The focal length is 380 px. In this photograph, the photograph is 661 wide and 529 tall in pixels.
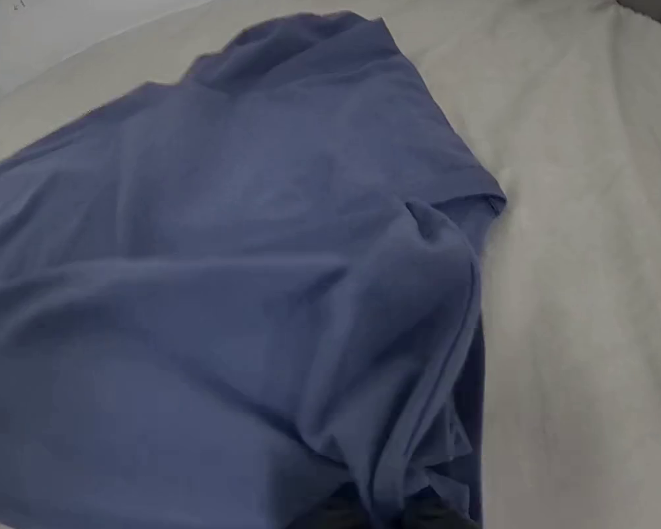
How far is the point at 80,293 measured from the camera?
0.597ft

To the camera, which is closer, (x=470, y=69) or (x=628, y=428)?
(x=628, y=428)

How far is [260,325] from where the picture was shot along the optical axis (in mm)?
159

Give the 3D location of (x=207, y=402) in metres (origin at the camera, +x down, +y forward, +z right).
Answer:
(0.056, 0.148, -0.054)

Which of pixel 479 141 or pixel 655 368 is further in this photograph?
pixel 479 141

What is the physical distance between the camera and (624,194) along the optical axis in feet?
0.551

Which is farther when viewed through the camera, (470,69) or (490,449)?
(470,69)

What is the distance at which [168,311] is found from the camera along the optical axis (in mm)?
171

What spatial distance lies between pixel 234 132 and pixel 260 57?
0.288 ft

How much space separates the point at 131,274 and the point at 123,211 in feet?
0.200

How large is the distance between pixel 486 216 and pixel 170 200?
17.9cm

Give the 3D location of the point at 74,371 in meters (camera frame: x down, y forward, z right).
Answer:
(0.049, 0.168, -0.139)

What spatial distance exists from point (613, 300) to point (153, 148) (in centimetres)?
29.2

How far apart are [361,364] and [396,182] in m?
0.099

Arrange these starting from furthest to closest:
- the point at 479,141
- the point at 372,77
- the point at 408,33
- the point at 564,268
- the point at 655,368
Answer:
the point at 408,33 → the point at 372,77 → the point at 479,141 → the point at 564,268 → the point at 655,368

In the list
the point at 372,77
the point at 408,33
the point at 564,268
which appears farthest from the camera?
the point at 408,33

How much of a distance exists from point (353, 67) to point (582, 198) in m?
0.184

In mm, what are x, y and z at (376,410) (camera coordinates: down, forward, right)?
(49, 118, 15)

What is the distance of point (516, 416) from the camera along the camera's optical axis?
4.56 inches

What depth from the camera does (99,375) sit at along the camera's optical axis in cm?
16.4

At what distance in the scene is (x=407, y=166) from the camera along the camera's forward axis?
0.633ft

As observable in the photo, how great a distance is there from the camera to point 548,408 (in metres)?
0.115

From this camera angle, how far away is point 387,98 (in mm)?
231
